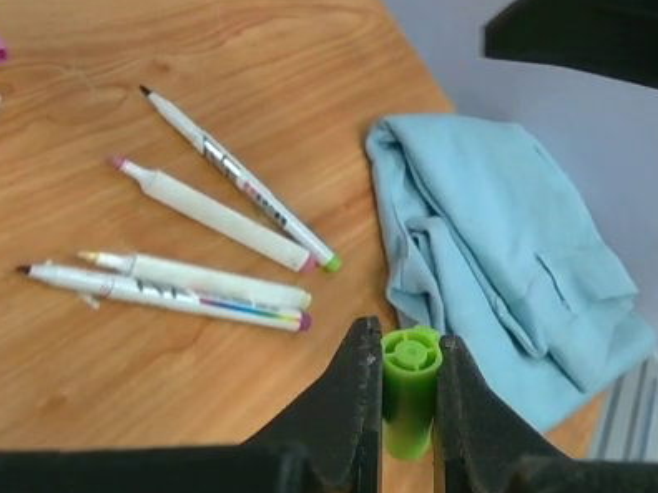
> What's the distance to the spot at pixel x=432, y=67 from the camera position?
61.1 cm.
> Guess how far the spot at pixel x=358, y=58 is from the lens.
48.4 cm.
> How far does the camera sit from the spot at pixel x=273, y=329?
32.2 cm.
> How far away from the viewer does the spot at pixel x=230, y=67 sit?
38.4 cm.
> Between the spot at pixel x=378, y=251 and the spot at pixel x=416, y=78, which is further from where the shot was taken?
The spot at pixel x=416, y=78.
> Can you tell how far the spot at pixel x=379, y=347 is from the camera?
12.5 cm.
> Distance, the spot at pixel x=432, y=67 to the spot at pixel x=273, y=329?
37.8 cm.
